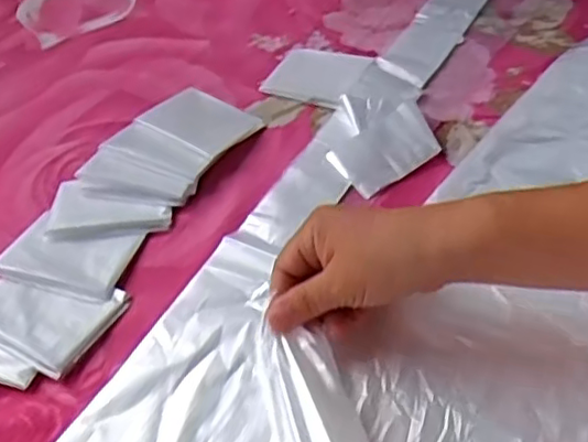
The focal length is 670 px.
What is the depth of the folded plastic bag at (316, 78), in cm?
57.4
